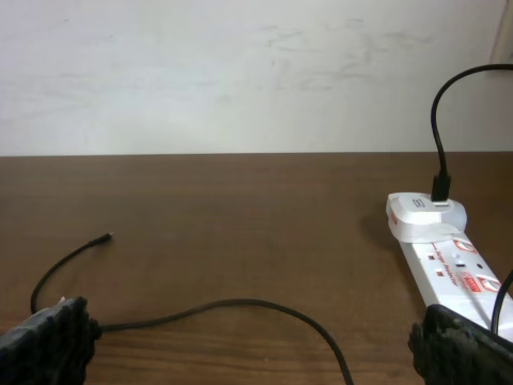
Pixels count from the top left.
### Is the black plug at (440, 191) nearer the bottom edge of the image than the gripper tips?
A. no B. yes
A

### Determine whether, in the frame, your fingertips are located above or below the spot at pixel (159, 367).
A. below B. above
B

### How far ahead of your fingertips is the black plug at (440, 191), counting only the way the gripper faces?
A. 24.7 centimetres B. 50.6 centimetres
A

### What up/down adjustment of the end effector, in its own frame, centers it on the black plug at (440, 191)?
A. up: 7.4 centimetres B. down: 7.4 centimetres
B

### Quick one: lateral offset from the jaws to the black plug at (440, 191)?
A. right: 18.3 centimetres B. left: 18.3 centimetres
A

